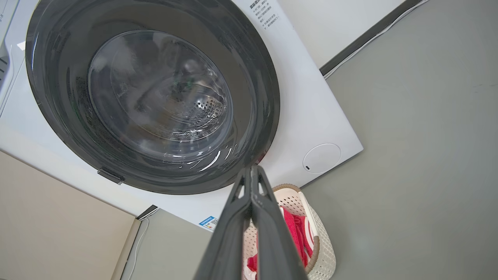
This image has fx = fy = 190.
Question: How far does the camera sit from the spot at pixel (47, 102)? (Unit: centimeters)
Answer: Depth: 28.9 centimeters.

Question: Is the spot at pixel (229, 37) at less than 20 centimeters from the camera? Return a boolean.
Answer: False

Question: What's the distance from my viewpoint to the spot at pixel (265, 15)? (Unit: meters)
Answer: 0.281 meters, roughly.

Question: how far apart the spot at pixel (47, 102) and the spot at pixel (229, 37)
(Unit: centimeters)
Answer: About 30.8 centimeters apart.

